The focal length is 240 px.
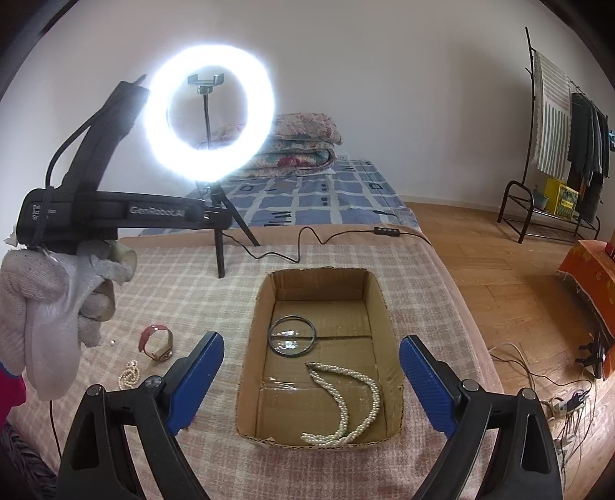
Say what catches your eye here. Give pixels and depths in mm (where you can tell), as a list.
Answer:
- black tripod (220, 257): 487 mm
- open cardboard box (319, 282): 388 mm
- small pearl bracelet (128, 375)
- long pearl necklace (346, 404)
- red-strapped watch (157, 342): 337 mm
- clothes rack (530, 122)

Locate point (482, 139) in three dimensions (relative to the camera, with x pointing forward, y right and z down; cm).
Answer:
(124.9, 132.4, -97.4)

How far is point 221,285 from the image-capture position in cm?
45.5

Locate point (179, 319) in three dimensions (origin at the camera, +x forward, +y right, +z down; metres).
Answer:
(0.383, -0.238, 0.096)

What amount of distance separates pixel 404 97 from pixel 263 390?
1734 mm

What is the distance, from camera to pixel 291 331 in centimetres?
35.1

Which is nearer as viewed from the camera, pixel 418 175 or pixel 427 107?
pixel 427 107

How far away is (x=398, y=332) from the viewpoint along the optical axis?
34.2 centimetres

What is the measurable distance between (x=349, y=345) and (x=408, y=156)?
158.3cm

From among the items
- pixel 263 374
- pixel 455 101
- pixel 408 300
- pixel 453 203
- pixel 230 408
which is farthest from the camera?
pixel 453 203

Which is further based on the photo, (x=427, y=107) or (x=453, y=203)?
(x=453, y=203)

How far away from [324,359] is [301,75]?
1619 mm

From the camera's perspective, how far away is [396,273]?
1.518 feet

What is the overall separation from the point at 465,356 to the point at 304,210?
25.09 inches

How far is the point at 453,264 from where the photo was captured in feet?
3.369

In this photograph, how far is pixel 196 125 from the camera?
1041 mm

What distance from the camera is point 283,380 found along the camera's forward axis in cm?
28.7

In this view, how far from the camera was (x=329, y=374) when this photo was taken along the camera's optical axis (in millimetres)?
293
